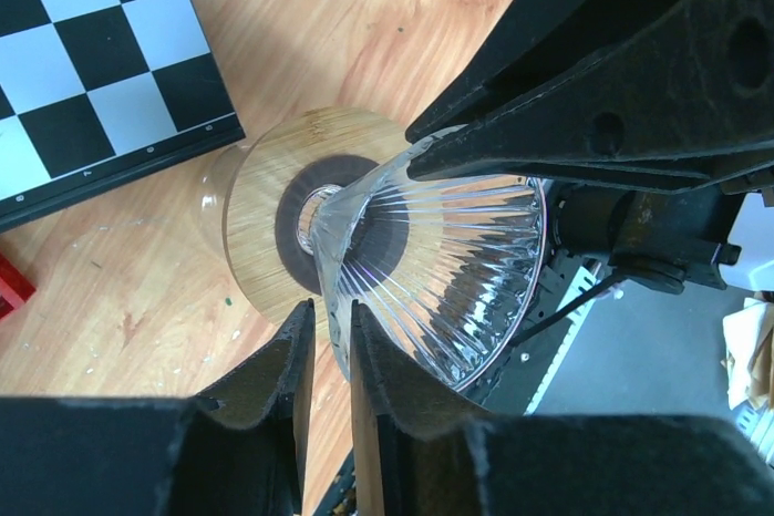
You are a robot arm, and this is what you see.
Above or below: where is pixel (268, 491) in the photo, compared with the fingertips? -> below
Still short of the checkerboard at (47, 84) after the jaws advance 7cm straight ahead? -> yes
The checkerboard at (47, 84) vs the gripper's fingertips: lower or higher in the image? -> higher
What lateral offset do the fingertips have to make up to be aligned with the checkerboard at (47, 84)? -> 14.9cm to the left
